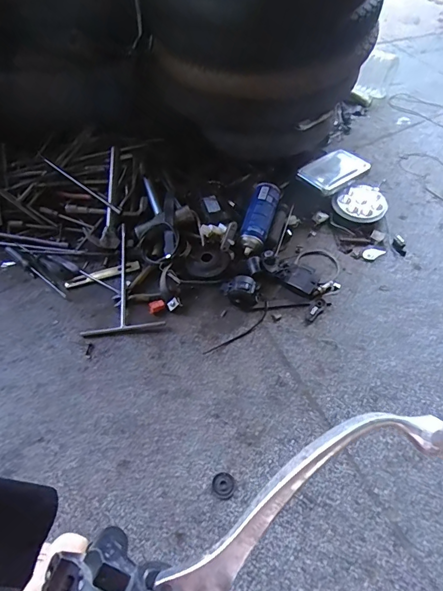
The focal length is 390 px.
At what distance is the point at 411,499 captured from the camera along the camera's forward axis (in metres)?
0.654

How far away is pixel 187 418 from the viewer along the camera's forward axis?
29.60 inches

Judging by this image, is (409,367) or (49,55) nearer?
(409,367)

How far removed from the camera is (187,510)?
66.3 centimetres

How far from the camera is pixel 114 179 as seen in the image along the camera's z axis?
1040 mm

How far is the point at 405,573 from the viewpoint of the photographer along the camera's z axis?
600 millimetres

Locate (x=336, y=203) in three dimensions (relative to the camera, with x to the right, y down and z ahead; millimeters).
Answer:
(293, -234, 1007)

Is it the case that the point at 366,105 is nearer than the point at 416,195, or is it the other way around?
the point at 416,195

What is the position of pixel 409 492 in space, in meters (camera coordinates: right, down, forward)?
(0.315, 0.330, 0.661)

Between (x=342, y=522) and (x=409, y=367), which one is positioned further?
(x=409, y=367)

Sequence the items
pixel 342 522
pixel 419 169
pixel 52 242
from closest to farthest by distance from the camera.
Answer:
pixel 342 522 → pixel 52 242 → pixel 419 169

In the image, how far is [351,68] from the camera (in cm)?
92.7

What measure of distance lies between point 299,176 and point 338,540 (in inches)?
32.00

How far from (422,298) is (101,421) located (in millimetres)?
726

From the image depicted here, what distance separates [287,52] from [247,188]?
1.027 ft

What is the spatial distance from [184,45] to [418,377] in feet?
2.960

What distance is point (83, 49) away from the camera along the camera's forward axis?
1.000 metres

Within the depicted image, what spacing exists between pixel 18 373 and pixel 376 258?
84.1 centimetres

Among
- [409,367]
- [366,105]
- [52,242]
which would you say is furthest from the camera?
[366,105]

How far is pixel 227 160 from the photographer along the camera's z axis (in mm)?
1079

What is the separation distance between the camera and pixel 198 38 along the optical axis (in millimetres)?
890

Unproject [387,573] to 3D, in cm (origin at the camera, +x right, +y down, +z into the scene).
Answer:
(25.2, 42.3, 60.1)

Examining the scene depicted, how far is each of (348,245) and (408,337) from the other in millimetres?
265
